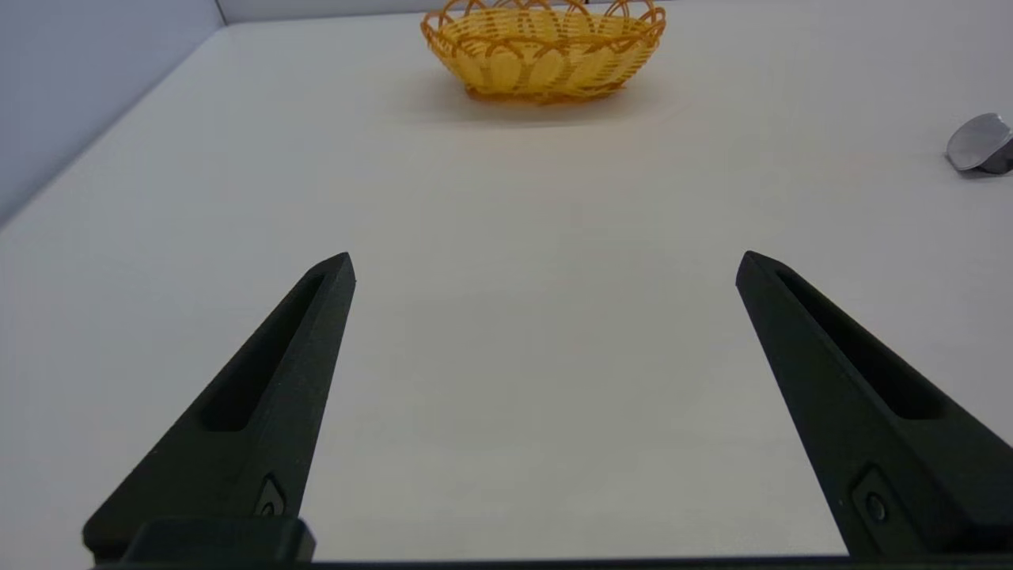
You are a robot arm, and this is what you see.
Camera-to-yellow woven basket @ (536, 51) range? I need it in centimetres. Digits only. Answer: 34.9
